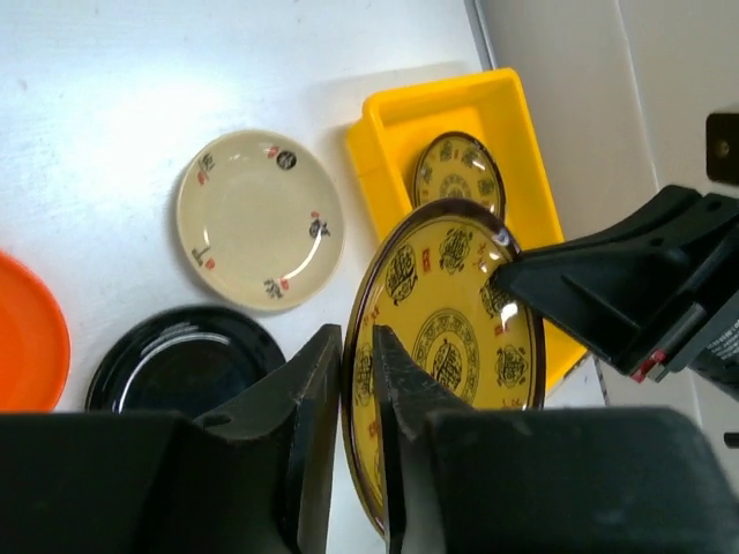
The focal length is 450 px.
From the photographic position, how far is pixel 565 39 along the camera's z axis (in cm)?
57.1

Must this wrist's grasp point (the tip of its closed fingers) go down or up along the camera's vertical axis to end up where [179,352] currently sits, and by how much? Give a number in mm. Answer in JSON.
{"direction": "down", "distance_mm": 35}

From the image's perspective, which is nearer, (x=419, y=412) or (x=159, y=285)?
(x=419, y=412)

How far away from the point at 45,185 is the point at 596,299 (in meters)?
0.349

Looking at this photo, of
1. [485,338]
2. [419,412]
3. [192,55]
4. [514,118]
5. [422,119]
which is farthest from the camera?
[514,118]

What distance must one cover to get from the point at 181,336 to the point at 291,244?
12.4 cm

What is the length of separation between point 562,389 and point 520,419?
2.250 ft

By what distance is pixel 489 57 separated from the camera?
24.28 inches

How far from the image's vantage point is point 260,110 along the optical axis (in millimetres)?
396

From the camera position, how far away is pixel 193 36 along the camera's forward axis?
36.5cm

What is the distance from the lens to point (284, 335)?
0.399 m

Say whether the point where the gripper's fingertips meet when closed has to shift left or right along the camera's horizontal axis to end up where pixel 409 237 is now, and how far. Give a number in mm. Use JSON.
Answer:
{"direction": "right", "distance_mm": 20}

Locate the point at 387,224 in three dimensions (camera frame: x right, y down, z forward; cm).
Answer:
(1.4, -5.8, 44.6)

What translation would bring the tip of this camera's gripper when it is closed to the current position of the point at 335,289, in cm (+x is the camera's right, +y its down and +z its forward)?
(-3.0, -1.1, 28.5)

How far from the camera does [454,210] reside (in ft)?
0.636

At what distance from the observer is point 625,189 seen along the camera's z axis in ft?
1.916

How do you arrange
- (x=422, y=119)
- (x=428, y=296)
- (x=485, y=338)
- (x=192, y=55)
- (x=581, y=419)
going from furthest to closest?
(x=422, y=119) → (x=192, y=55) → (x=485, y=338) → (x=428, y=296) → (x=581, y=419)

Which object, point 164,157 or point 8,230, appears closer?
point 8,230

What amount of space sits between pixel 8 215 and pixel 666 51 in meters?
0.639

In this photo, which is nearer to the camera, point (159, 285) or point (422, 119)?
point (159, 285)

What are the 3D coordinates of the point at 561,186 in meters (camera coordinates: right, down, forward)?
(0.271, -0.139, 0.645)

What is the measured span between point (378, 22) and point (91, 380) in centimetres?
43.9

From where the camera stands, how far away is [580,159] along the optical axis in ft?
2.009

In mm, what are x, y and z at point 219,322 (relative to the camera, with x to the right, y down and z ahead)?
(-119, 30, 351)

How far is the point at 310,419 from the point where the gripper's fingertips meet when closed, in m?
0.071

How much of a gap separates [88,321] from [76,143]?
0.124 m

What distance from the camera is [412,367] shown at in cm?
10.2
